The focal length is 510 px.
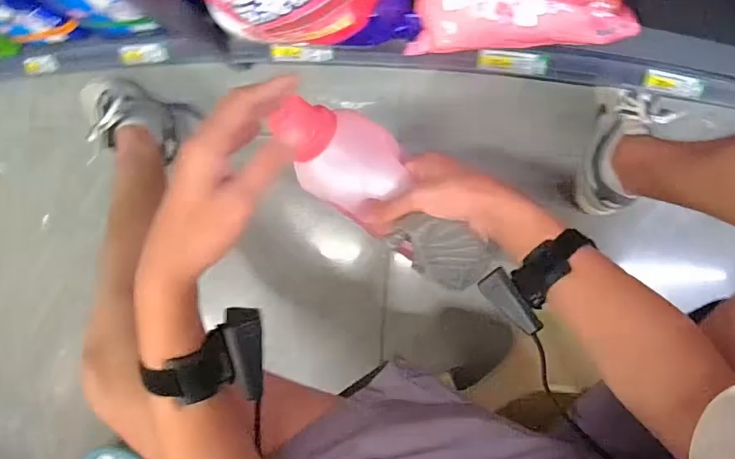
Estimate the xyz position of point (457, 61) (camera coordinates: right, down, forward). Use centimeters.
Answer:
(11.9, -23.1, 66.3)

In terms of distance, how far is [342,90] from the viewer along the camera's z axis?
0.82 metres

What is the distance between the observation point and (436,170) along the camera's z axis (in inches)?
19.36

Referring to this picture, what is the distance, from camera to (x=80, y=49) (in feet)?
2.44

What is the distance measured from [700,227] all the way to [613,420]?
1.354 ft

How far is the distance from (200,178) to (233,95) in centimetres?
6.3

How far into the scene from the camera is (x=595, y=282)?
38.9cm

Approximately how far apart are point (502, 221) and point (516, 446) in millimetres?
210

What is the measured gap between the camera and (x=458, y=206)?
18.28 inches

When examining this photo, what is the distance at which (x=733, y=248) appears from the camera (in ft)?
2.24

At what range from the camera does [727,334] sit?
14.05 inches

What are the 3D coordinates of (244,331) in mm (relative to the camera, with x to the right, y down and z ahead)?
(-95, 77, 375)

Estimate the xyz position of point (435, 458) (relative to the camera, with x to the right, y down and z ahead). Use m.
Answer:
(0.054, 0.203, 0.416)

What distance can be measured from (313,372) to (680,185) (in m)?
0.61

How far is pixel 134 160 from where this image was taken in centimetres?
65.8

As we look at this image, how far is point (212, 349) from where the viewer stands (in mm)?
356
